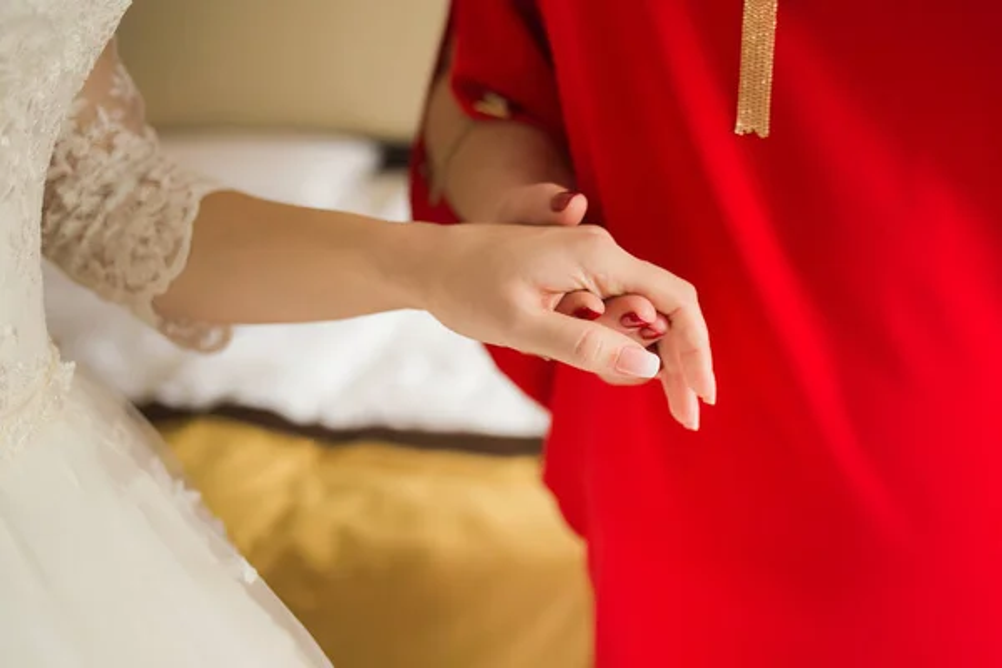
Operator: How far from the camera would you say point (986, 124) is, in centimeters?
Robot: Approximately 77.1 cm.
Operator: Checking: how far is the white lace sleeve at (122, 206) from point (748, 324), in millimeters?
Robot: Somewhere around 359 mm.
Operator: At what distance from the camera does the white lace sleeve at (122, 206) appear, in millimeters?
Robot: Its depth is about 898 mm.
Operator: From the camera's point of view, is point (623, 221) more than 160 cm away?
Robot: no
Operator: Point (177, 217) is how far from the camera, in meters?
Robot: Roughly 0.903 m from the viewpoint.
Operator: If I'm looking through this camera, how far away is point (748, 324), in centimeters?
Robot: 84.6 cm, roughly.
